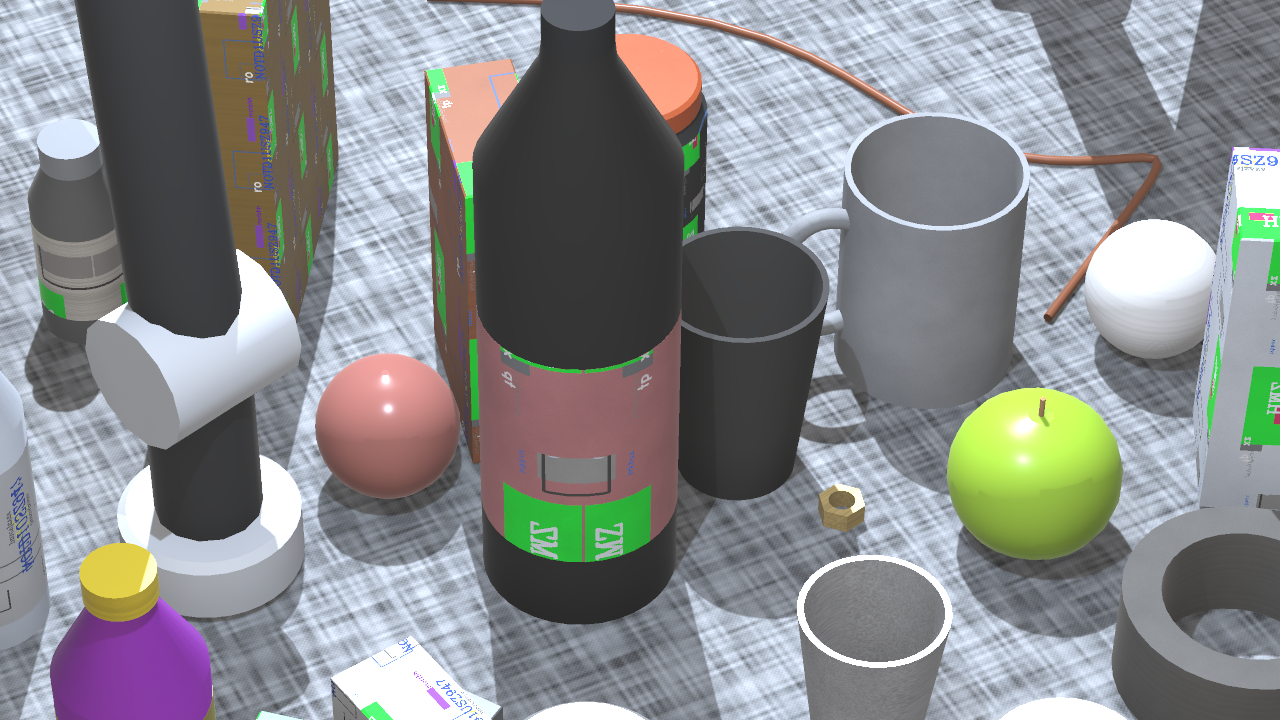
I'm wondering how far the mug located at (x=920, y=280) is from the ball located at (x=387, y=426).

0.26m

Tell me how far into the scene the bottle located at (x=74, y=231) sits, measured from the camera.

1.75m

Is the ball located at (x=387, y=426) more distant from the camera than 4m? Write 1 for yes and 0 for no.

0

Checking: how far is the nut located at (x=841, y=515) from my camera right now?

1.70m

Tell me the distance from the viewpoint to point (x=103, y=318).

1.58m

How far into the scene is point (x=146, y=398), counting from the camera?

1.58m

